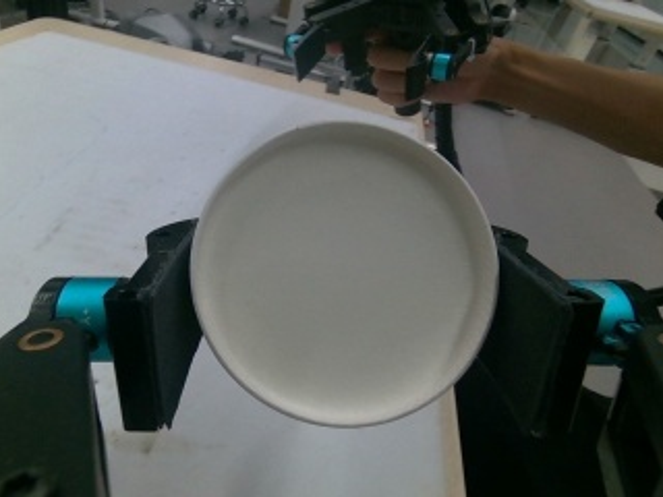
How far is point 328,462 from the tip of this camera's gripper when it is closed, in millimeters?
138

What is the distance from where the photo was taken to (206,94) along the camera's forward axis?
522mm

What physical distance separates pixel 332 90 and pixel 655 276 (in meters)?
1.412

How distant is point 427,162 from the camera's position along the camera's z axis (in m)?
0.093

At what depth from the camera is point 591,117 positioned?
16.03 inches

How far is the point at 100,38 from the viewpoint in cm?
60.1

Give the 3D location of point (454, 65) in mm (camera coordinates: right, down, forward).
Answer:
(74, -112, 280)

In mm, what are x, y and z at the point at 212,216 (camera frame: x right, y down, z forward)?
(-24, -7, 89)

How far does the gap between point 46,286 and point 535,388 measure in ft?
0.303

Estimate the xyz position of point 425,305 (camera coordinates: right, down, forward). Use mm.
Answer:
(18, 11, 91)

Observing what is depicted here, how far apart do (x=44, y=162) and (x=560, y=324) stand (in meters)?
0.386

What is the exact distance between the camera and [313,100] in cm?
59.9

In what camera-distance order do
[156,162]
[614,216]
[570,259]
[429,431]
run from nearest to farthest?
[429,431] → [156,162] → [570,259] → [614,216]

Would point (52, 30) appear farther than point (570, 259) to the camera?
No

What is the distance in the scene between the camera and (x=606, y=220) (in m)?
1.820

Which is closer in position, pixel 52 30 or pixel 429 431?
pixel 429 431

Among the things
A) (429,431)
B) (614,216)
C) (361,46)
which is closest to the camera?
(429,431)

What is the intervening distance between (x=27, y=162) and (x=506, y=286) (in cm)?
37.7

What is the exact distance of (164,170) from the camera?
373mm

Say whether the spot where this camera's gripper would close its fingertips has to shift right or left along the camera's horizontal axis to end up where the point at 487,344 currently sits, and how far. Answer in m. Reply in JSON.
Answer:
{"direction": "right", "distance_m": 0.034}

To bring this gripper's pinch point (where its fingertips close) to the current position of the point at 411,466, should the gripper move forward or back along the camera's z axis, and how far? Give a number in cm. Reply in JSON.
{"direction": "forward", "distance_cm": 11.0}

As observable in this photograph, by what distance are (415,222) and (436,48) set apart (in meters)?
0.232

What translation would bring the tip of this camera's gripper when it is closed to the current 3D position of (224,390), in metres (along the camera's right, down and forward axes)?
(-0.055, 0.067, 0.115)

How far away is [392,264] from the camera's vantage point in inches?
3.61

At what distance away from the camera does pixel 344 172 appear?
93 millimetres

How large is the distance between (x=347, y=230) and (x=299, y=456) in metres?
0.158

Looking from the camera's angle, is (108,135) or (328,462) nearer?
(328,462)
